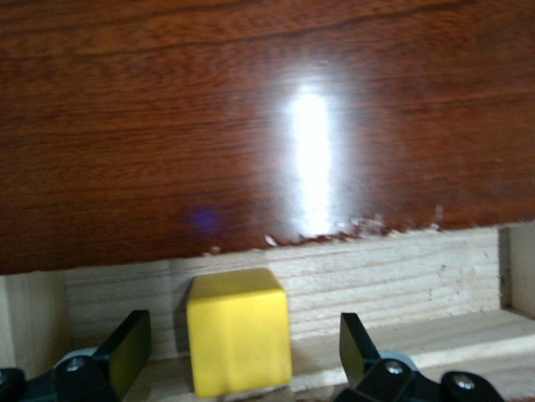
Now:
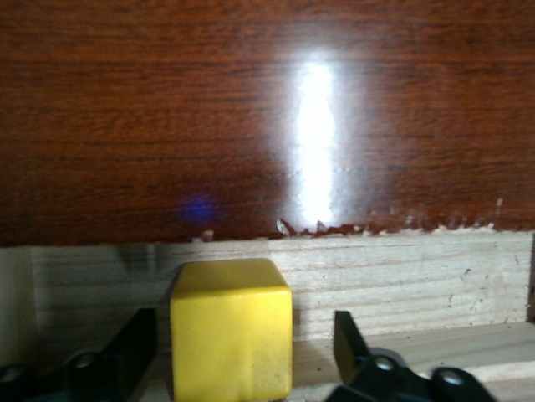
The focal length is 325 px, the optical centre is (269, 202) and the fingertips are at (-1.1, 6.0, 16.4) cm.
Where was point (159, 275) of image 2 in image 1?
[173, 288]
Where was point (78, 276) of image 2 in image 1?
[105, 294]
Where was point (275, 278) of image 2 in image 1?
[272, 283]
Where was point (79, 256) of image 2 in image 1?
[105, 276]
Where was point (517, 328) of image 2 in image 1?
[491, 315]
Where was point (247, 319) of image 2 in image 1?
[250, 318]
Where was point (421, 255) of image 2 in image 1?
[401, 255]
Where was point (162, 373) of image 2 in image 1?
[182, 372]
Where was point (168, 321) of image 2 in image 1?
[186, 327]
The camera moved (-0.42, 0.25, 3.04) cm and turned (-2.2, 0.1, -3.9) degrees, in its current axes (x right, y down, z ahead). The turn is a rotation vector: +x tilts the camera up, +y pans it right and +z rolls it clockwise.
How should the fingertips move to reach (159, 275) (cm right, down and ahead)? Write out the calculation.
In image 1: (173, 288)
Lens distortion: small
With the camera's turn undone = (173, 288) rotated by (2.2, -0.1, 3.9) degrees = (168, 268)
Parallax in x = 168 - 159 = 9 px, too small to triangulate
Depth ≈ 17.7 cm
Right of the camera = (x - centre x) × depth / focal length = (159 - 269) × 17.7 / 325 = -6.0 cm
Down from the camera = (y - centre y) × depth / focal length = (275 - 202) × 17.7 / 325 = 4.0 cm
Offset = (right, down, depth) - fingertips = (-6.0, 4.0, 17.7) - (-1.1, 6.0, 16.4) = (-4.9, -2.0, 1.3) cm
Would the fingertips close on that exact spot? no
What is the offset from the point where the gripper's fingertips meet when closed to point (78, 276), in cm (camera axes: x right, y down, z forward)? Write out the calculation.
In image 1: (105, 294)
Lens distortion: small
With the camera's turn undone = (105, 294) rotated by (2.2, -0.1, 3.9) degrees = (100, 270)
Parallax in x = 100 - 78 = 22 px
Pixels from centre = 100 - 269 = -169 px
Depth = (focal length × move right - pixels from centre × move ahead) / parallax = (325 × (-0.42) - (-169) × 3.04) / 22 = (-136.5 - (-513.76)) / 22 = 377.26 / 22 = 17.1 cm
Right of the camera ≈ -10.2 cm
Down from the camera ≈ 4.0 cm
Offset = (right, down, depth) - fingertips = (-10.2, 4.0, 17.1) - (-1.1, 6.0, 16.4) = (-9.1, -2.0, 0.7) cm
Would the fingertips close on that exact spot? no
